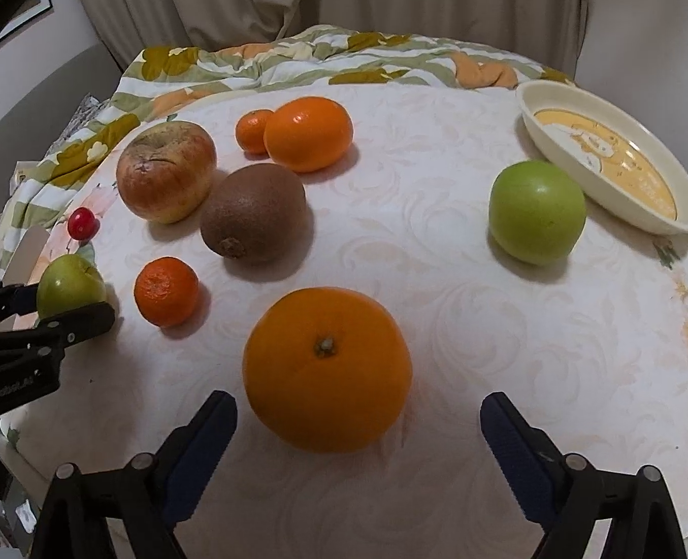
How far does the large orange at (328, 369) lie from the point of view of this shot? Reply in plain English.
Close to 8.3 centimeters.
which one closer to camera, pixel (584, 343) or pixel (256, 125)? Reply in plain English.
The closer one is pixel (584, 343).
Guess how far pixel (251, 268) is from the lens. Reply in plain English.
Roughly 16.2 centimeters.
